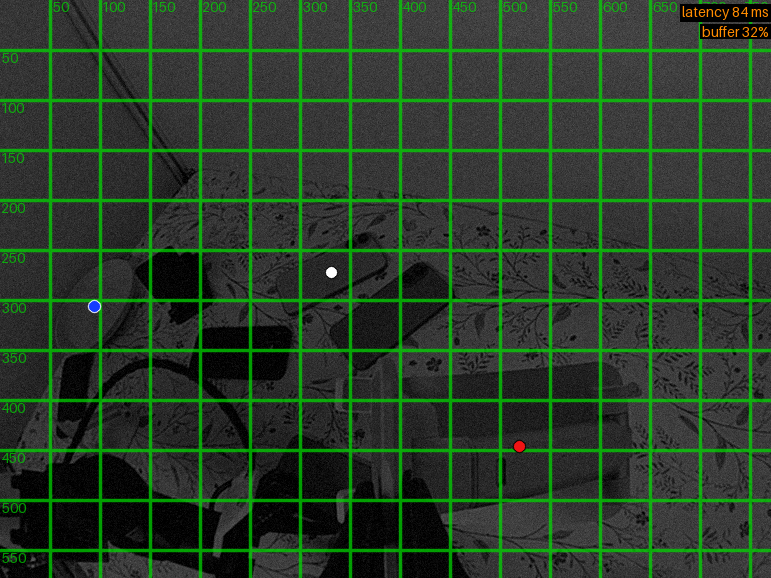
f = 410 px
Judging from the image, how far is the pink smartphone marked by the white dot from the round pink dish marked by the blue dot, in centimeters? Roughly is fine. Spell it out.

Forty-seven centimetres

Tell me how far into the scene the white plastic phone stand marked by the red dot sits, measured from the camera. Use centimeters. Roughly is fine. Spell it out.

Twelve centimetres

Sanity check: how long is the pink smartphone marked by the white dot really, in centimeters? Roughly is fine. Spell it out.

Fifteen centimetres

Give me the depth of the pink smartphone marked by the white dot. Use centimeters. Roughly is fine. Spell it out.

Fifty-three centimetres

